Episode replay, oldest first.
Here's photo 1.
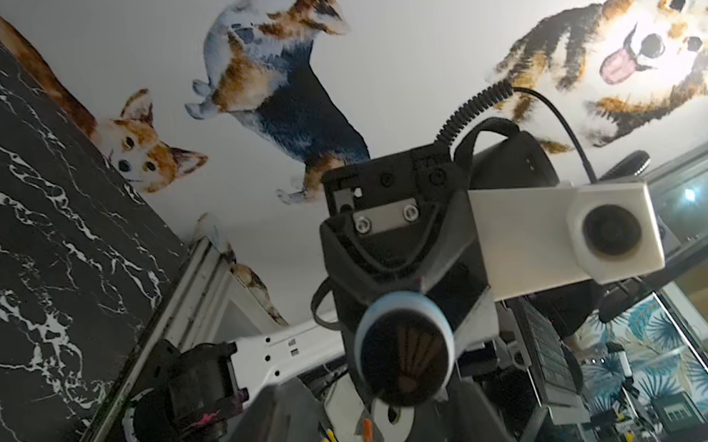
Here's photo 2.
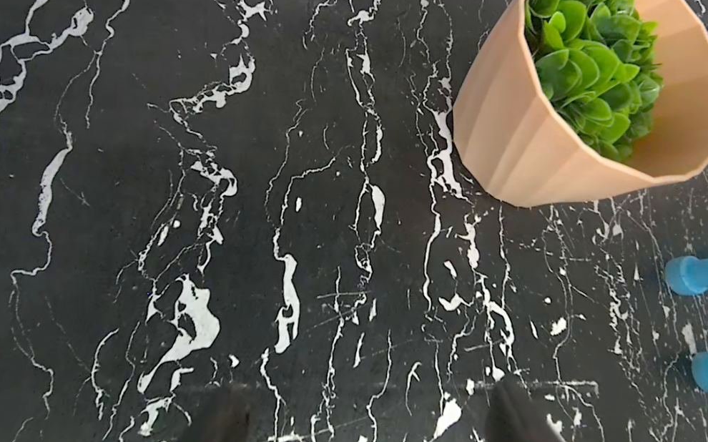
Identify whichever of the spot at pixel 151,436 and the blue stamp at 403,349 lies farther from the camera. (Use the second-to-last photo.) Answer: the spot at pixel 151,436
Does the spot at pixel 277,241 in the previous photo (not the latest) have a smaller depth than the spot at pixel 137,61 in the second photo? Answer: no
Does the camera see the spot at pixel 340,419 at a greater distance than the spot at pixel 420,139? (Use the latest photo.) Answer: no
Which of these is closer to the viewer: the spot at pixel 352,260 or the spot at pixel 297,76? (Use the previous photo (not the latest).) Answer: the spot at pixel 352,260
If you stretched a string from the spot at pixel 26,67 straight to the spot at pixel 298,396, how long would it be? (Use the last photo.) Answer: around 9.5 inches
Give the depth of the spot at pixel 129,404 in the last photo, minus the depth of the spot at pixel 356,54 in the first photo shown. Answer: -15.2 inches
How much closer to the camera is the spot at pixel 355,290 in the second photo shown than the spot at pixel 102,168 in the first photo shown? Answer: 15.4 inches
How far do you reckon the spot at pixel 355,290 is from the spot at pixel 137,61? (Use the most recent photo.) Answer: around 7.6 inches
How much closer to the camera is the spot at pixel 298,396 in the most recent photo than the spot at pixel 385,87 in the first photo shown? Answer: 15.2 inches
